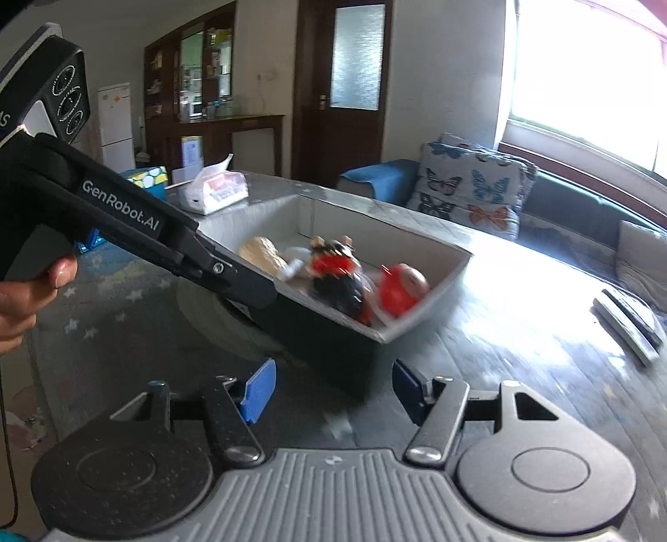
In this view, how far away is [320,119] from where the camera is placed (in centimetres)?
236.7

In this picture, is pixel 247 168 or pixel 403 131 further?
pixel 247 168

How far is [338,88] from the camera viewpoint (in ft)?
7.513

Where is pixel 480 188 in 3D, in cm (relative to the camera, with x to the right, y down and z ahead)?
(76.6, -51.3, 141.2)

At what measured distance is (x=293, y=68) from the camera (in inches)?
82.47

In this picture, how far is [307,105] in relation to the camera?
232.5 centimetres

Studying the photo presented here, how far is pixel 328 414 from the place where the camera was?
227 millimetres

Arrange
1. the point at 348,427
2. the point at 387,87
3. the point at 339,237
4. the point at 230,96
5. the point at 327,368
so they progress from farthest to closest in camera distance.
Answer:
the point at 230,96, the point at 387,87, the point at 339,237, the point at 327,368, the point at 348,427

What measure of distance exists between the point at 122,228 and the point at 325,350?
17.1 centimetres

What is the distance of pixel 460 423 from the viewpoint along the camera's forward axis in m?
0.070

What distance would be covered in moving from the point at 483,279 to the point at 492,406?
1.235 feet

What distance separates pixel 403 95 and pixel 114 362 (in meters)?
2.155

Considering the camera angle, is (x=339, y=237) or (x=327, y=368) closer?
(x=327, y=368)

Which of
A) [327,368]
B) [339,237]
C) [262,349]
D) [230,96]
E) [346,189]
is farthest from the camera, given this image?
[230,96]

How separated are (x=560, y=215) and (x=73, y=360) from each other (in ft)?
6.616

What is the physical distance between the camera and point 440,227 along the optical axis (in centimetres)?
56.7

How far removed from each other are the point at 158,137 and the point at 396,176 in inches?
146.99

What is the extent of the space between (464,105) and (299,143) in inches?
55.48

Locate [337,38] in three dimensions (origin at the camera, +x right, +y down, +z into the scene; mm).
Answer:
(40, -2149, 2025)

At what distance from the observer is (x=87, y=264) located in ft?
1.279

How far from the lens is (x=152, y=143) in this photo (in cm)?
355.4

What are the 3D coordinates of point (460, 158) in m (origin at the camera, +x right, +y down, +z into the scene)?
(0.682, -0.690, 1.445)

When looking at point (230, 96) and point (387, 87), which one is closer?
point (387, 87)
